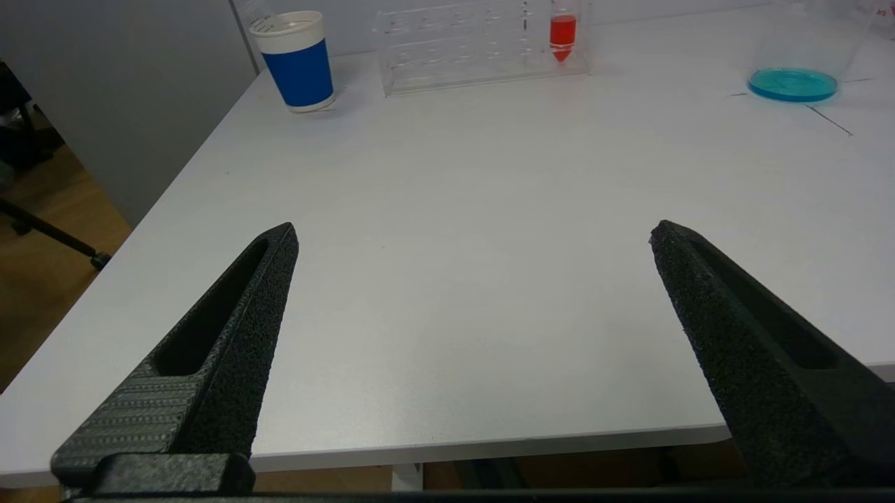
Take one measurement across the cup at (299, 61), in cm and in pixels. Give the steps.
Actual size ≈ 6.7 cm
Edge pixels: (268, 66), (328, 57)
Size in the image = √((328 - 268)² + (66 - 57)²) = 61 px
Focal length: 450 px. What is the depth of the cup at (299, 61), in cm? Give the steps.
Distance from the camera = focal length · actual size / size in the image = 450 · 6.7 / 61 = 49.4 cm
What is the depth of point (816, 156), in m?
0.349
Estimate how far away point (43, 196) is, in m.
2.150
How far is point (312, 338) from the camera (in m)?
0.274
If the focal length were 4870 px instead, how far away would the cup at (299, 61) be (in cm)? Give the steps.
Distance from the camera = focal length · actual size / size in the image = 4870 · 6.7 / 61 = 534.9 cm
